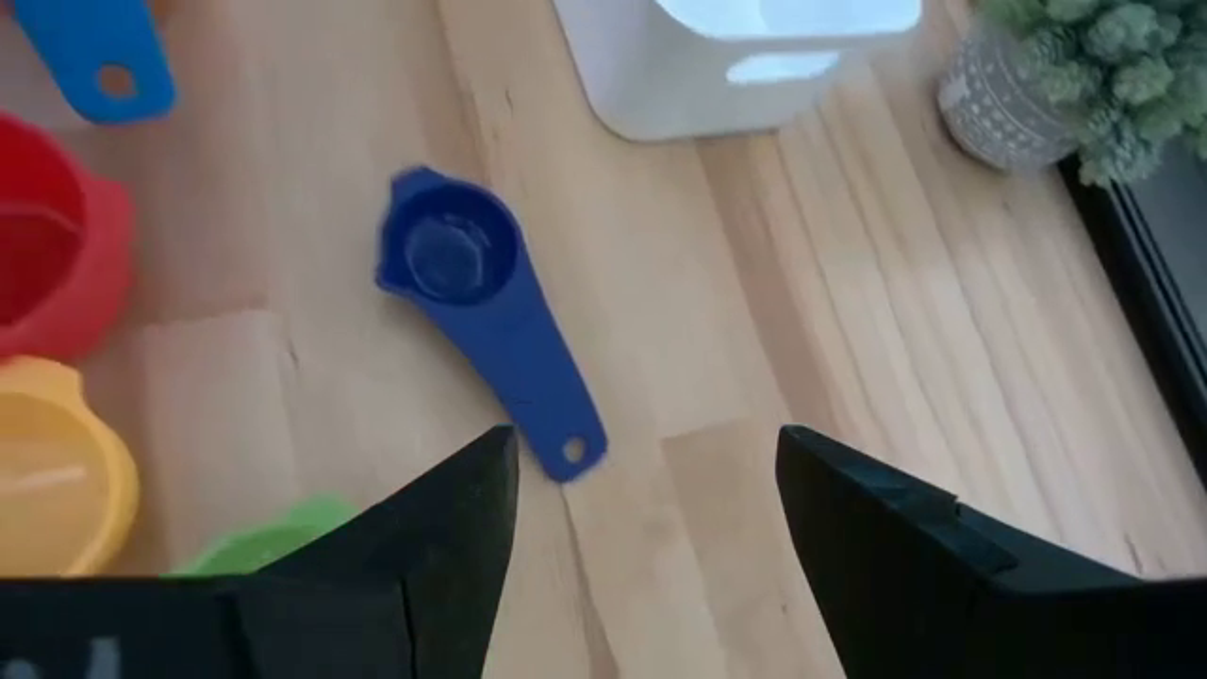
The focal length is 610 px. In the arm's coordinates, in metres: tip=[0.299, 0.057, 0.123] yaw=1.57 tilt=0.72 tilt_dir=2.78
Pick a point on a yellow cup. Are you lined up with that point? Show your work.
Yellow cup: at (68, 478)
Spot straight below the gripper: (520, 495)
Error right in the image ≈ -0.148 m
Error up in the image ≈ 0.002 m
Image right, in the arm's axes = (cos(yaw), sin(yaw)) = (cos(1.57), sin(1.57)) = (0.001, 1.000)
Image up, in the arm's axes = (-sin(yaw), cos(yaw)) = (-1.000, 0.001)
Move = error right · image right + error up · image up = -0.148 · (0.001, 1.000) + 0.002 · (-1.000, 0.001) = (-0.002, -0.148) m
Goal = tip + move = (0.299, 0.057) + (-0.002, -0.148) = (0.297, -0.091) m
Length of the move = √((-0.002)² + (-0.148)²) = 0.148 m
Lined up (within 0.02 m)? 0.148 ≥ 0.02, so no
